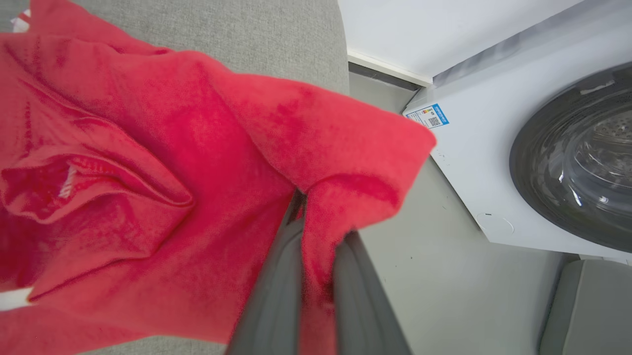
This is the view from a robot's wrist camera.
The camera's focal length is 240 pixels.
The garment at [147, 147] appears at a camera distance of 5.1 inches.
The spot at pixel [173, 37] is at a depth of 6.3 inches.
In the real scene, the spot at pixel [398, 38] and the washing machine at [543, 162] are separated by 18.6 inches, point to point.
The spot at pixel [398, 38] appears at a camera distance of 21.9 inches.
